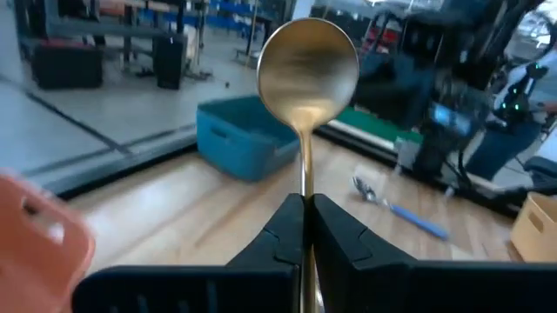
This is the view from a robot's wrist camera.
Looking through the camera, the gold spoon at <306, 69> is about one hundred seventeen millimetres away.
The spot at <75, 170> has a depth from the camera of one thousand six hundred ninety-one millimetres.
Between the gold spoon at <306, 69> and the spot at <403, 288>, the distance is ninety-six millimetres.
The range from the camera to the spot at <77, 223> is one hundred eighty-two millimetres.
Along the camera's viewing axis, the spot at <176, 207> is three hundred thirty-five millimetres out.
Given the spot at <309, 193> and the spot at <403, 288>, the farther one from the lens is the spot at <309, 193>.
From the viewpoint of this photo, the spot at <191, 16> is four thousand four hundred three millimetres away.
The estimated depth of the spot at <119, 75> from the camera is three thousand three hundred nine millimetres.
